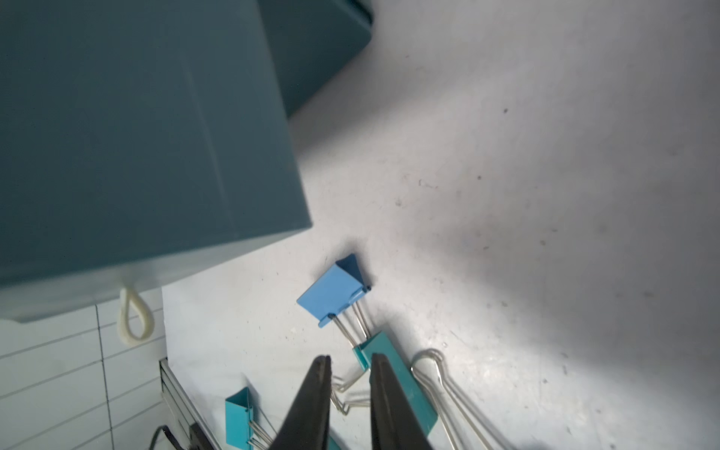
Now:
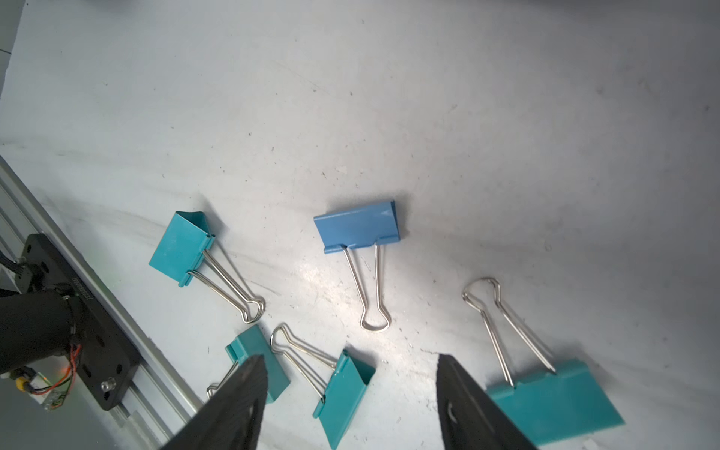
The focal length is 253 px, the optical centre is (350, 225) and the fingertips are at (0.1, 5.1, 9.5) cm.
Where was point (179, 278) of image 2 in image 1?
[245, 449]
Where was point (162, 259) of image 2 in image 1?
[232, 438]
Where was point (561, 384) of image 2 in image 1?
out of view
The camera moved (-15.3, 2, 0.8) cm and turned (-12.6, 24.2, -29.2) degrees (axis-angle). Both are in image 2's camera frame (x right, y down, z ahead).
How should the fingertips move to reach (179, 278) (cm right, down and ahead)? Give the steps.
Match in image 1: (245, 449)
Lens distortion: small
With the camera's turn undone = (245, 449) rotated by (12.6, -24.2, 29.2) degrees = (-6, 312)
Shift in x = -6 - 179 = -185 px
Pixels from centre = -6 - 350 = -356 px
Depth = (focal length × move right - pixels from centre × move ahead) / shift = (253 × (-15.3) - (-356) × 0.8) / (-185) = (-3870.9 - (-284.8)) / (-185) = -3586.1 / (-185) = 19.4 cm
Right of the camera ≈ -13.2 cm
Down from the camera ≈ 3.8 cm
From the fingertips = (right, down, depth) - fingertips = (-13.2, 3.8, 19.4) - (0.1, 5.1, 9.5) = (-13.3, -1.3, 9.9) cm
Between the fingers? no
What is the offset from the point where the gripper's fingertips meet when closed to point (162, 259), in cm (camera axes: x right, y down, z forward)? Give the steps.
Match in image 1: (232, 438)
Lens distortion: small
With the camera's turn undone = (232, 438) rotated by (12.6, -24.2, 29.2) degrees = (-24, 295)
Shift in x = -24 - 162 = -186 px
Pixels from centre = -24 - 350 = -374 px
Depth = (focal length × move right - pixels from centre × move ahead) / shift = (253 × (-15.3) - (-374) × 0.8) / (-186) = (-3870.9 - (-299.2)) / (-186) = -3571.7 / (-186) = 19.2 cm
Right of the camera ≈ -14.3 cm
Down from the camera ≈ 2.4 cm
From the fingertips = (right, down, depth) - fingertips = (-14.3, 2.4, 19.2) - (0.1, 5.1, 9.5) = (-14.4, -2.7, 9.7) cm
Between the fingers? no
